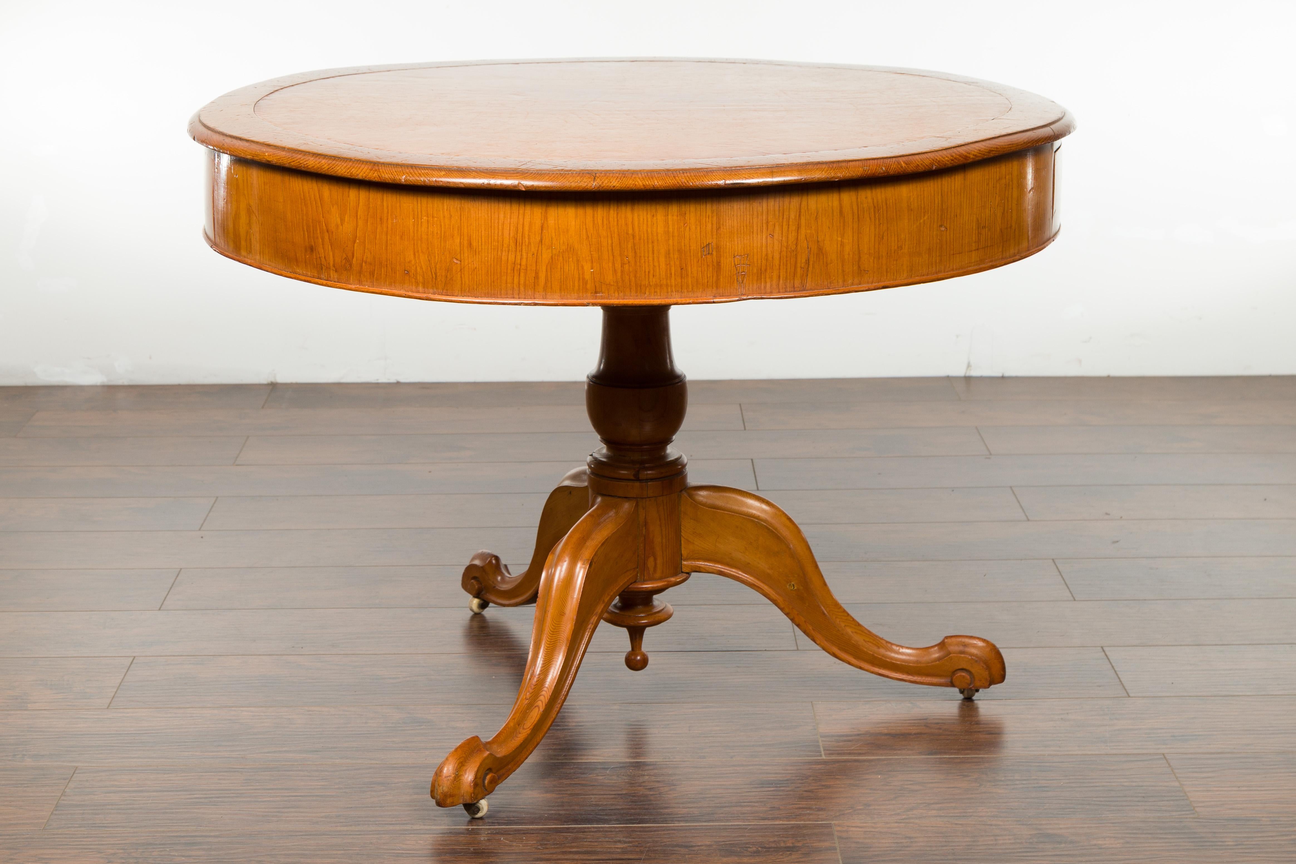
Q1. is the round table at (636, 254) thinner than 0.6 meters across
Reply YES or NO.
A1. NO

Q2. Is the breadth of the scrolled cabriole leg at (808, 595) smaller than 0.09 meters? Reply YES or NO.
A2. YES

Q3. please estimate depth for the round table at (636, 254)
A3. 2.06 meters

Q4. Estimate the distance that separates the tripod base at (657, 552) and the round table at (636, 254).
A4. 0.67 meters

Q5. In this picture, how far from the camera is the scrolled cabriole leg at (808, 595)?
A5. 2.69 meters

Q6. Camera distance of the tripod base at (657, 552)?
A6. 2.64 meters

